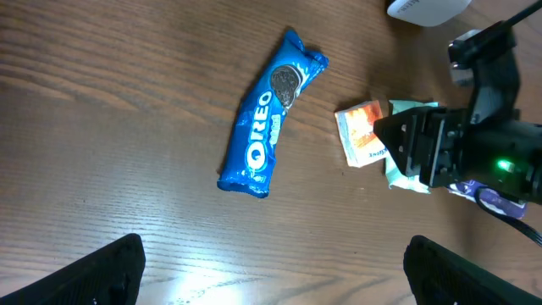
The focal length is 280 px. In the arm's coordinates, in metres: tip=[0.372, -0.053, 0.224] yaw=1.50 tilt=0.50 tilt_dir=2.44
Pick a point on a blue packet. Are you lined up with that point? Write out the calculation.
Blue packet: pixel (298, 63)
Going straight down, the gripper lands at: (209, 171)
Gap right in the image ≈ 0.093 m
Gap up in the image ≈ 0.121 m
Image right, in the arm's axes = (cos(yaw), sin(yaw)) = (cos(1.50), sin(1.50)) = (0.071, 0.997)
Image up, in the arm's axes = (-sin(yaw), cos(yaw)) = (-0.997, 0.071)
Move = gap right * image right + gap up * image up = 0.093 * (0.071, 0.997) + 0.121 * (-0.997, 0.071) = (-0.114, 0.101) m
New position = tip + move = (0.372, -0.053) + (-0.114, 0.101) = (0.258, 0.048) m
Distance to move = sqrt((-0.114)^2 + 0.101^2) = 0.152 m
Lined up (within 0.02 m)? 0.152 >= 0.02, so no
